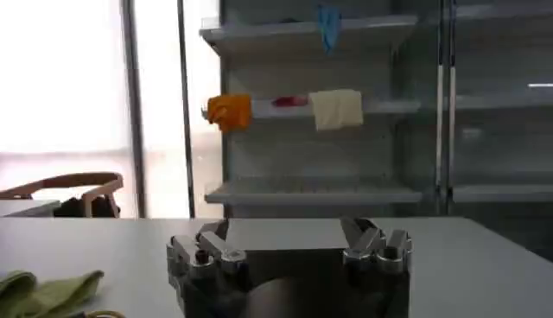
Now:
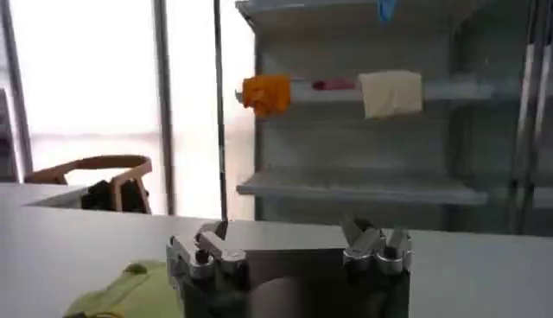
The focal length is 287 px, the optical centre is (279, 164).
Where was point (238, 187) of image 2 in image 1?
[207, 197]
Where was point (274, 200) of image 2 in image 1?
[241, 206]
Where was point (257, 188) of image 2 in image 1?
[226, 196]
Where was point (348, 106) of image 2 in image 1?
[303, 121]
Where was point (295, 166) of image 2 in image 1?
[261, 176]
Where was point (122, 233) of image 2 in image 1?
[98, 232]
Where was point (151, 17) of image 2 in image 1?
[121, 40]
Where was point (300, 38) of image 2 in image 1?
[261, 61]
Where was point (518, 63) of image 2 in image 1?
[434, 83]
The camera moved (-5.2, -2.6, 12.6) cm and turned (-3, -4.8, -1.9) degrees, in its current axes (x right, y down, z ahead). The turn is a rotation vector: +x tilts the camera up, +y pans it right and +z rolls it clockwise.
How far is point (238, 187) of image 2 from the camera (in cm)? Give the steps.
Same point in image 1: (207, 197)
Lens distortion: small
With the camera's turn undone = (207, 197) rotated by (3, 4.8, 1.9) degrees = (232, 179)
Disparity in y = 179 - 187 = -8 px, too small to triangulate
Depth ≈ 114.3 cm
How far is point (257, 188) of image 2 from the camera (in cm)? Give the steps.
Same point in image 1: (226, 196)
Lens distortion: small
With the camera's turn undone = (226, 196) rotated by (3, 4.8, 1.9) degrees = (250, 179)
Disparity in y = 179 - 188 = -9 px, too small to triangulate
Depth ≈ 111.7 cm
